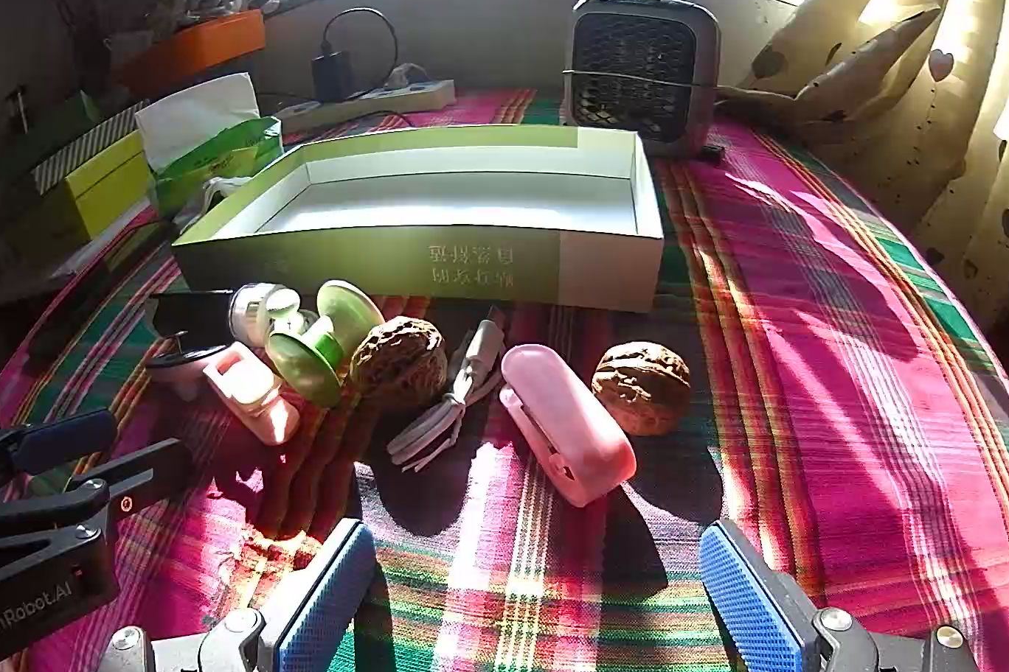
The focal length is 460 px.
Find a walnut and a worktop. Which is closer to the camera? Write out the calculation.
Walnut: at (642, 387), depth ≈ 12.8 cm
Worktop: at (869, 368), depth ≈ 16.1 cm
Depths: 12.8 < 16.1
Answer: walnut
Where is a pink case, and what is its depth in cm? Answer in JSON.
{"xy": [570, 419], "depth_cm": 11.8}
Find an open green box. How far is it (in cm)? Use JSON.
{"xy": [419, 257], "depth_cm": 16.9}
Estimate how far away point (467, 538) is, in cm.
12.0
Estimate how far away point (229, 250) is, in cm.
17.2
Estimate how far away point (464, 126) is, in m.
0.252
